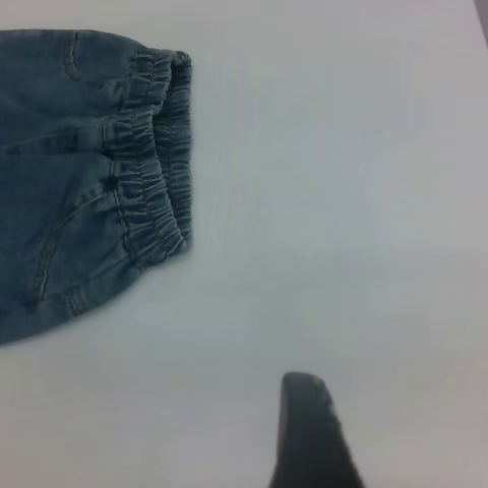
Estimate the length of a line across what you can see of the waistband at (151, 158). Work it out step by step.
Actual size ≈ 6.8 cm
Opposite edges: (112, 158), (189, 158)
Apparent size = 189 − 112 = 77 px
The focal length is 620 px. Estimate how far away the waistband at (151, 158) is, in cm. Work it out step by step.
Distance from the camera = focal length × actual size / apparent size = 620 × 6.8 / 77 = 54.8 cm
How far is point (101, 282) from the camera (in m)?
0.477
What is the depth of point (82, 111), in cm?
57.9
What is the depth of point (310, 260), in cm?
47.1
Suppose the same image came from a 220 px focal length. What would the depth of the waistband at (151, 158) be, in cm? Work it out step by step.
Distance from the camera = focal length × actual size / apparent size = 220 × 6.8 / 77 = 19.4 cm
